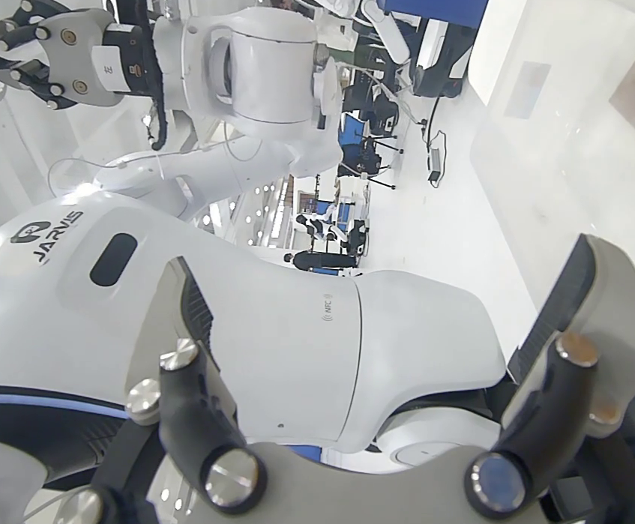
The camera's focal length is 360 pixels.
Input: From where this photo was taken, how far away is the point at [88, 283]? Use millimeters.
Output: 346 mm.
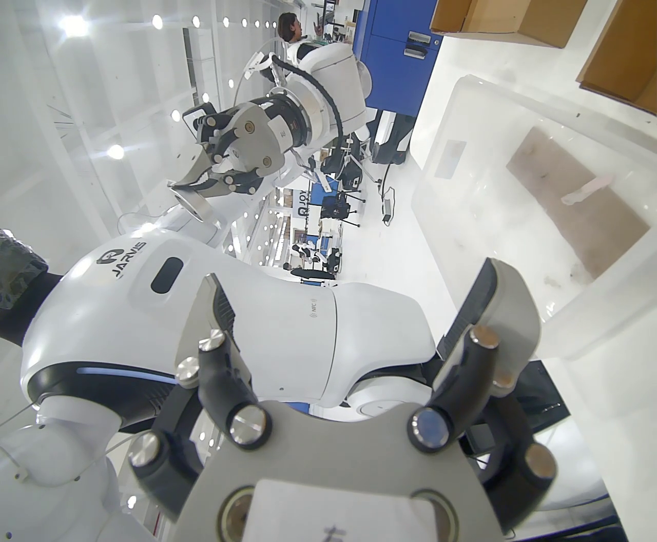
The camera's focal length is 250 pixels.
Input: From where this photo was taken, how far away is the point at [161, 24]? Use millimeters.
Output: 3211 mm.
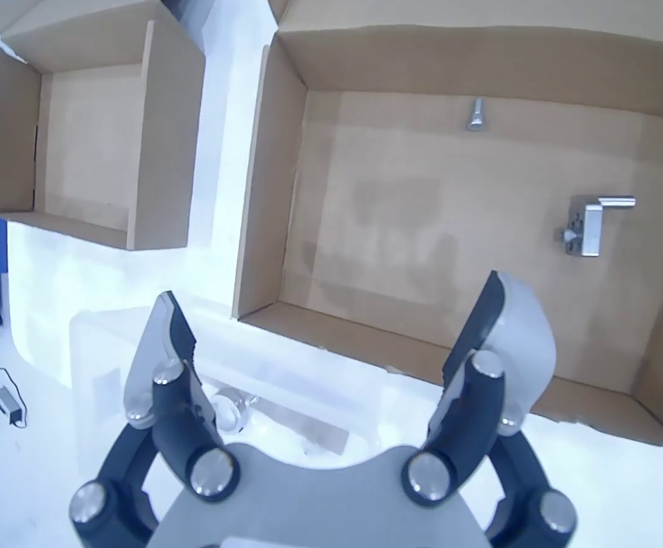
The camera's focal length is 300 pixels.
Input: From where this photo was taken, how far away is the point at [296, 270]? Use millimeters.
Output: 282 mm.
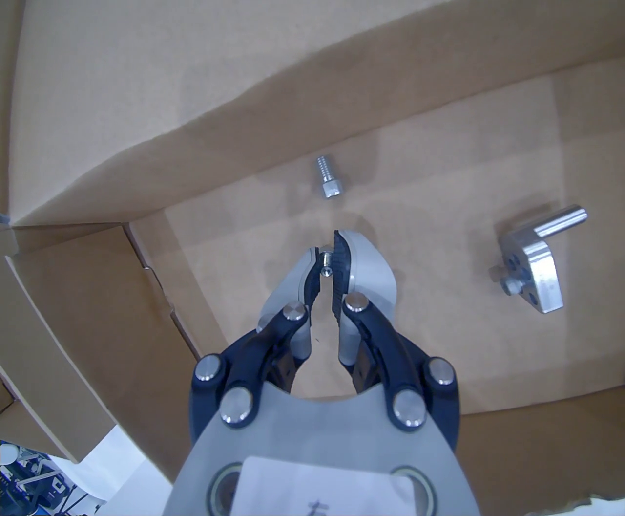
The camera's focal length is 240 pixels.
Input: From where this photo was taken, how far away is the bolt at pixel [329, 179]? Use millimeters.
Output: 119 mm.
